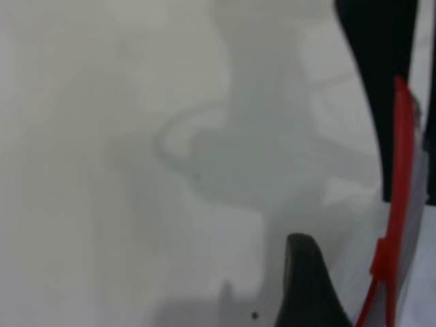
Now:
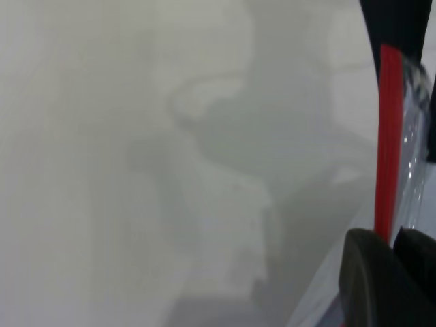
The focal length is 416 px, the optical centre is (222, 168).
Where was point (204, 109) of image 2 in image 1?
[160, 115]
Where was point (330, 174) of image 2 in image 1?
[284, 172]
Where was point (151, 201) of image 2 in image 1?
[111, 208]
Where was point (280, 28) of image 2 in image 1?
[229, 34]
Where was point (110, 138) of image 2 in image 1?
[67, 149]
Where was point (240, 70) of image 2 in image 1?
[192, 76]
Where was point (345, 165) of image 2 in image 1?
[297, 162]
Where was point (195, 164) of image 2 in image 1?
[153, 169]
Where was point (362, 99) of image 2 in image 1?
[310, 98]
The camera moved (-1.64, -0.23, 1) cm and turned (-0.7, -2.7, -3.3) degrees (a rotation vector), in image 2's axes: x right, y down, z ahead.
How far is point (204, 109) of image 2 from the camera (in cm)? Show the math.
In image 1: (160, 115)
Lens distortion: small
With the camera's turn undone = (160, 115) rotated by (0.7, 2.7, 3.3) degrees = (183, 107)
Parallax in x = 183 - 204 = -21 px
Pixels from centre = 183 - 222 = -39 px
Depth = (focal length * move right - pixels from centre * move ahead) / parallax = (416 * (-1.64) - (-39) * 1) / (-21) = (-682.24 - (-39)) / (-21) = -643.24 / (-21) = 30.6 cm
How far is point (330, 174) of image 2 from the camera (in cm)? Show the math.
In image 1: (284, 172)
Lens distortion: small
With the camera's turn undone = (284, 172) rotated by (0.7, 2.7, 3.3) degrees = (304, 171)
Parallax in x = 304 - 330 = -26 px
Pixels from centre = 304 - 222 = 82 px
Depth = (focal length * move right - pixels from centre * move ahead) / parallax = (416 * (-1.64) - 82 * 1) / (-26) = (-682.24 - 82) / (-26) = -764.24 / (-26) = 29.4 cm
